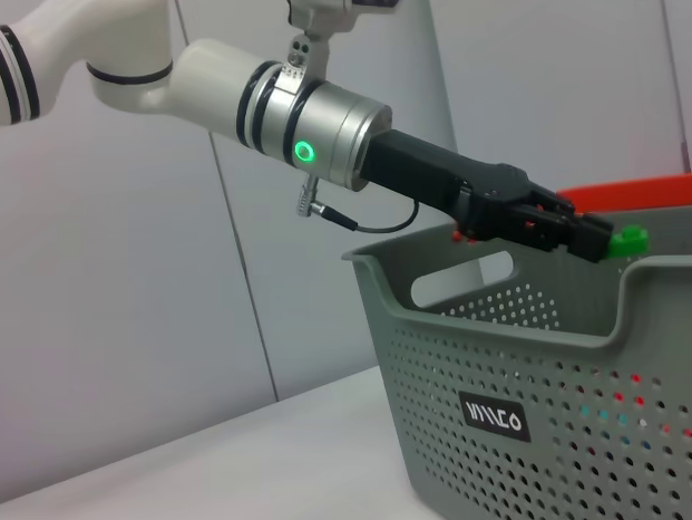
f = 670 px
What depth would a depth sensor at the camera report for pixel x=447, y=392?
Looks like 42.8 cm.
Please tell me the depth of pixel x=538, y=239 as seen from the camera.
Approximately 46.4 cm.
Estimate the camera's range to pixel x=358, y=496.
Depth: 56.6 cm.
Roughly how far is pixel x=447, y=392 from pixel x=358, y=496 in the actual scene?
Approximately 18.7 cm.
how far away is pixel x=79, y=491 from the camera in this shot
It's about 71.1 cm away.
Judging from the image, how far is pixel x=538, y=239 from pixel x=323, y=385?
It comes to 52.3 cm.
Is distance camera to pixel x=674, y=215 smaller than 100 cm?
Yes
